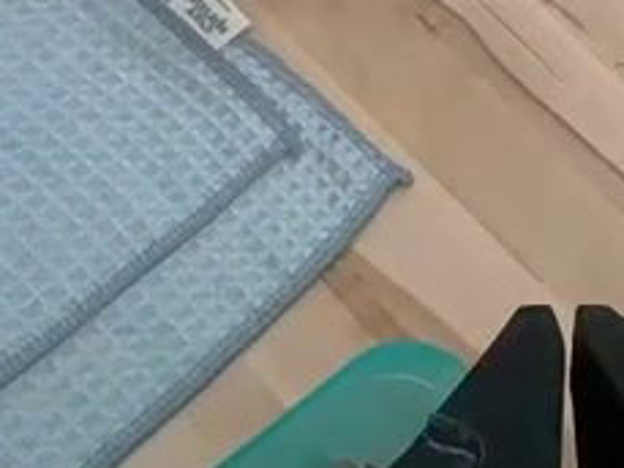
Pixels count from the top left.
Please report the distance between the lens and pixel <241, 63>.

31.8 cm

I need to know if pixel <34, 352> is closer than 20 cm to the camera. Return a boolean.

false

Tell me if pixel <467, 142> is nearer to the camera than 10 cm. Return a boolean.

false

Please tell me the depth of pixel <401, 330> as seen from the camera.

28.4 cm

Check: pixel <467, 292> nearer than 20 cm to camera? Return a boolean.

false

Estimate the camera's range to pixel <287, 216>.

29.6 cm

Distance from camera to pixel <238, 371>: does it exceed 20 cm? Return a boolean.

true

